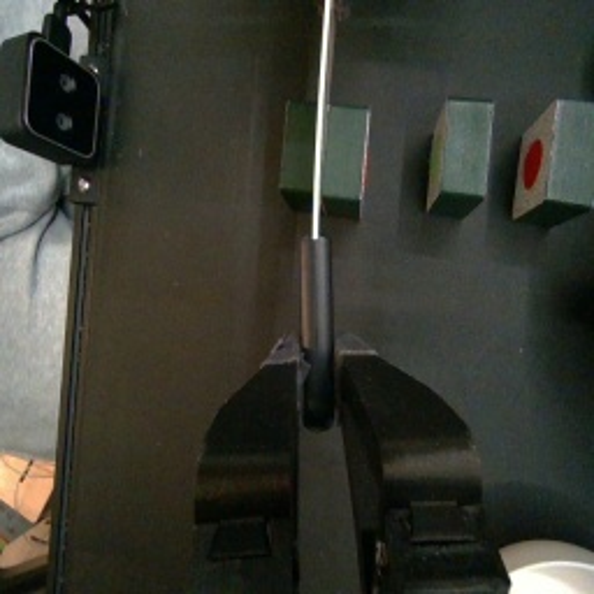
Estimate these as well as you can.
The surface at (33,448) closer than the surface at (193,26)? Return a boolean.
false
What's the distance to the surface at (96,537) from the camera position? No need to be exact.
about 257 millimetres
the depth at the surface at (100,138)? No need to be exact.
about 261 millimetres
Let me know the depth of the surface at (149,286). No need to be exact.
about 256 millimetres
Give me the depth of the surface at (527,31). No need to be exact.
about 223 millimetres
